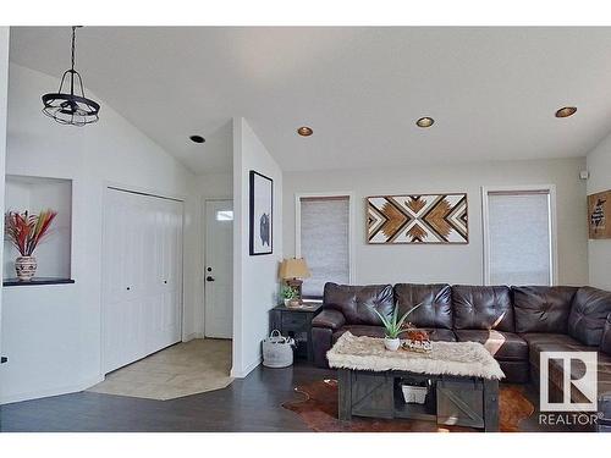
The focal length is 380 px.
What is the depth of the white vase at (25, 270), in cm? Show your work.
Opposite edges: (26, 255), (25, 281)
Actual size ~ 22.8 cm
Size in pixels = sqrt((26 - 25)**2 + (281 - 255)**2) = 26 px
Depth = focal length * actual size / size in pixels = 380 * 22.8 / 26 = 333.2 cm
